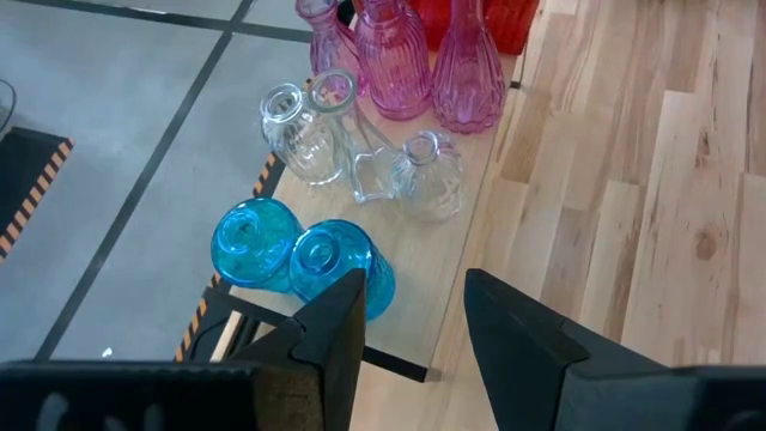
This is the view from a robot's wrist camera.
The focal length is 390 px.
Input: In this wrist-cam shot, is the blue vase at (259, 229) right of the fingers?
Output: No.
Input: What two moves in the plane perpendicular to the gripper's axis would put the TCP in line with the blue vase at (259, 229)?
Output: 101 millimeters left and 46 millimeters down.
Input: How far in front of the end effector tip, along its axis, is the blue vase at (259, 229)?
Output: ~162 millimeters.
